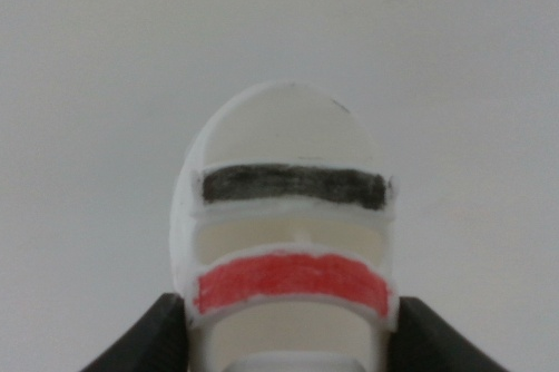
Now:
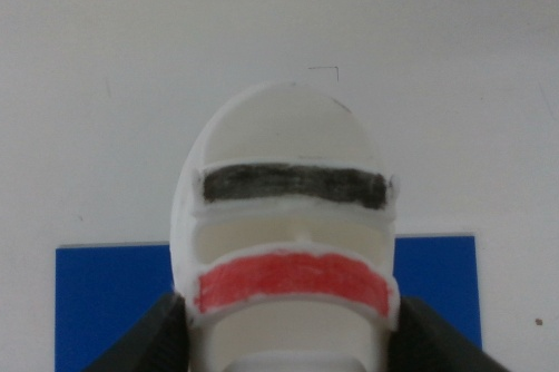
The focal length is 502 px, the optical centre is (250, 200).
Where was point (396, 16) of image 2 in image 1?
[117, 184]
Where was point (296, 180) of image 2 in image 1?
moved
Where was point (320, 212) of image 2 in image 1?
moved
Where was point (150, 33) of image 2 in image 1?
out of view
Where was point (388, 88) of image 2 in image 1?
[109, 250]
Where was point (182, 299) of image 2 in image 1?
on the gripper
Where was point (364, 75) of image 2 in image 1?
[89, 239]
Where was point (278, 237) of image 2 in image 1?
moved
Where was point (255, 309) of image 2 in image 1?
moved
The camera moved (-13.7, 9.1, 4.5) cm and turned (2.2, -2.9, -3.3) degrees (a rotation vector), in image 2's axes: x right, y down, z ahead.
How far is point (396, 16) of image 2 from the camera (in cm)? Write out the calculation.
In image 1: (117, 184)
Lens distortion: small
Corrected for the turn = (117, 184) rotated by (-2.2, 2.9, 3.3) degrees = (145, 197)
Disparity in x = 145 − 396 = -251 px
Pixels from centre = 145 − 250 = -105 px
Depth = (focal length × move right − pixels from centre × move ahead) / disparity = (502 × (-13.7) − (-105) × 4.5) / (-251) = (-6877.4 − (-472.5)) / (-251) = -6404.9 / (-251) = 25.5 cm
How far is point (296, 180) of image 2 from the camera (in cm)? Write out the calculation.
In image 1: it moved, so can't triangulate
Depth by eye ≈ 11.0 cm
